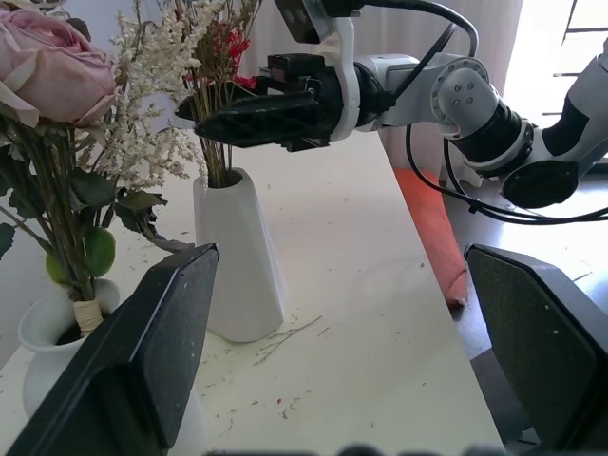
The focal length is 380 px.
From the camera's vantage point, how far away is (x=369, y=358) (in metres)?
0.31

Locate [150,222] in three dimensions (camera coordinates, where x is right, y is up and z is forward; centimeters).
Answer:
(-8.3, 0.4, 20.2)

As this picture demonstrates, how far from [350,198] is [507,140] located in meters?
0.23

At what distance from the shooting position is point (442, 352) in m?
0.31

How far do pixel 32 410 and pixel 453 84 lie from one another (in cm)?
35.4

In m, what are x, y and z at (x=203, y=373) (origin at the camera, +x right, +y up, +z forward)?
(-0.083, -0.120, 0.310)

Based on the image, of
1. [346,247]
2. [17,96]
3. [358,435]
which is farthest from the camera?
[346,247]

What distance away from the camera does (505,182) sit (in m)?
0.36

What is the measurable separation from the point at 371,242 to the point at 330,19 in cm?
25.4

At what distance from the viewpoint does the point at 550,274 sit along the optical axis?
76 millimetres

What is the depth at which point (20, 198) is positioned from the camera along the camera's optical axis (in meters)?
0.17

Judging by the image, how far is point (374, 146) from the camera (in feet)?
2.14

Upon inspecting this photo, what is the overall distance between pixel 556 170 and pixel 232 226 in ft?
0.97

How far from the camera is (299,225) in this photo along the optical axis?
0.48 metres

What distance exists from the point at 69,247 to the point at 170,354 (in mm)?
148

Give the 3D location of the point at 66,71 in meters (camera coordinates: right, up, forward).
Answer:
(-0.091, 0.061, 0.141)

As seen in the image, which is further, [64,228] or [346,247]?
[346,247]

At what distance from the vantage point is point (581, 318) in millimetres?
64

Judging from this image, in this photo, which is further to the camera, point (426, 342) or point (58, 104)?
point (426, 342)

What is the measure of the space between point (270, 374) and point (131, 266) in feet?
0.71

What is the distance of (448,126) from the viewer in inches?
13.16

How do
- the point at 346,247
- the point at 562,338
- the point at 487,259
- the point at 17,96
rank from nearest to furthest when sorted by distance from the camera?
the point at 562,338 < the point at 487,259 < the point at 17,96 < the point at 346,247

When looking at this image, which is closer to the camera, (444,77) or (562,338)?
(562,338)
